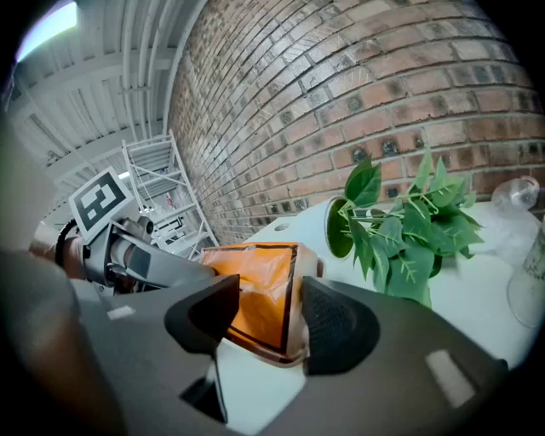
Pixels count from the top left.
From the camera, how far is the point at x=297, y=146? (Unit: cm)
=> 37.9 cm
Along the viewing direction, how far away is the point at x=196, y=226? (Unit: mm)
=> 1986 mm
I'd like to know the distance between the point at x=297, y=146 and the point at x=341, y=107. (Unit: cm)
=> 17.0 cm
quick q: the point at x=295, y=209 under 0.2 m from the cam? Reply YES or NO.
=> NO
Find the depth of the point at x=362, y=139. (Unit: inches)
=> 9.9 in
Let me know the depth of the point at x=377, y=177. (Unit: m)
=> 0.157 m
